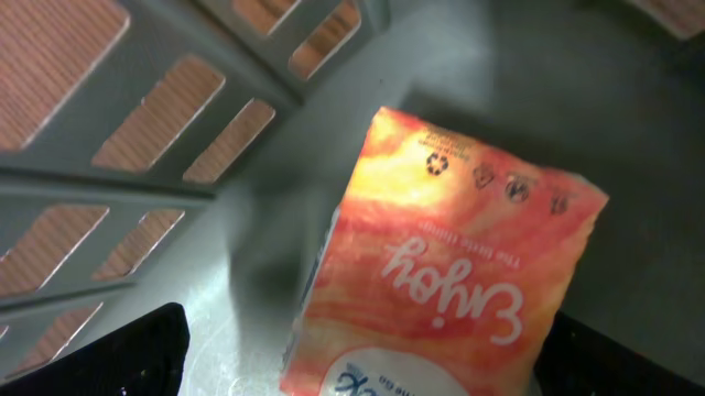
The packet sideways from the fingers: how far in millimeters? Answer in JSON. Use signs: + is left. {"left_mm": -23}
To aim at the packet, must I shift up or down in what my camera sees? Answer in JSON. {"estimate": "up"}
